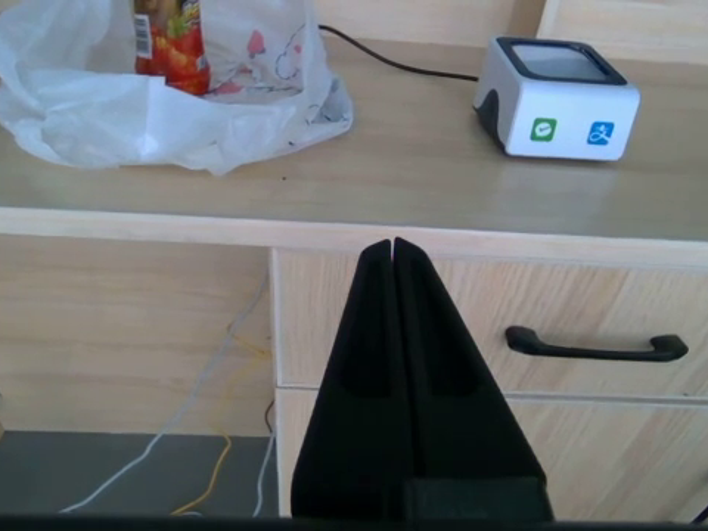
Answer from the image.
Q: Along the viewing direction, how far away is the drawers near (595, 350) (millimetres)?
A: about 348 millimetres
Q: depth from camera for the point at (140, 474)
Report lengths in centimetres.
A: about 106.7 centimetres
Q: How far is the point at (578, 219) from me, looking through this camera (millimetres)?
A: about 311 millimetres
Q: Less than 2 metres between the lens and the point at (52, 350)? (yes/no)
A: yes
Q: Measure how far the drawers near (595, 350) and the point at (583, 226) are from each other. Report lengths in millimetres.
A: about 101 millimetres
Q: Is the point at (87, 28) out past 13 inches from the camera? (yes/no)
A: yes
